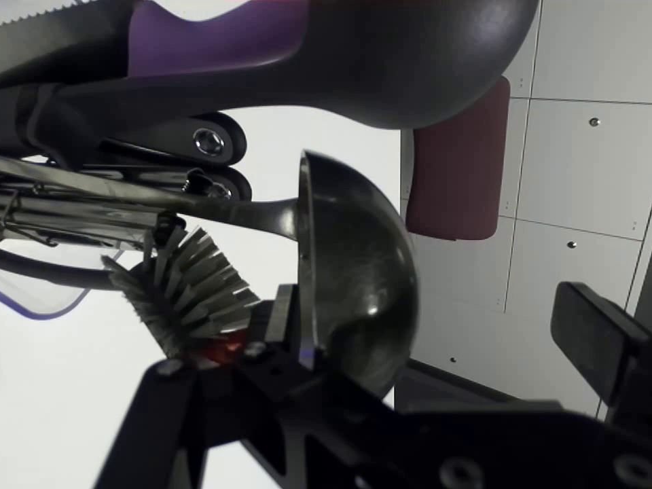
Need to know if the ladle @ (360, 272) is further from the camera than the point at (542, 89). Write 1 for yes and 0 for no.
0

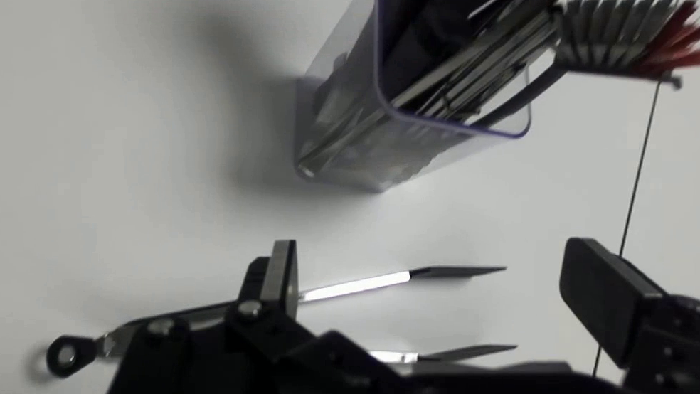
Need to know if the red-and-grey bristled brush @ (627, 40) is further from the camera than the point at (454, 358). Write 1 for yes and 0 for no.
0

